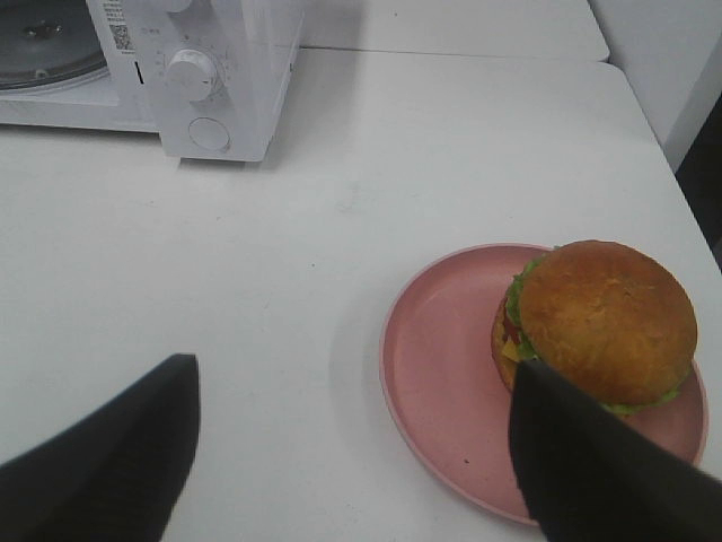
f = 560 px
[request] Distance, the burger seen at column 598, row 328 to the point at column 464, row 399 (m)? Number only.
[reply] 0.108
[request] What depth does the camera see the burger seen at column 598, row 328 at (m)? Number only.
[reply] 0.318
[request] What's the length of the vector from the point at column 587, row 261 to the point at column 667, row 404 (m)? Number only.
[reply] 0.120
[request] When you look at this picture and think about how far things are from the camera, which would you say is nearer, the point at column 528, row 128 or the point at column 667, row 404?
[reply] point at column 667, row 404
[request] What distance separates the point at column 528, row 128 from the point at column 245, row 526 (m)? Number only.
[reply] 0.455
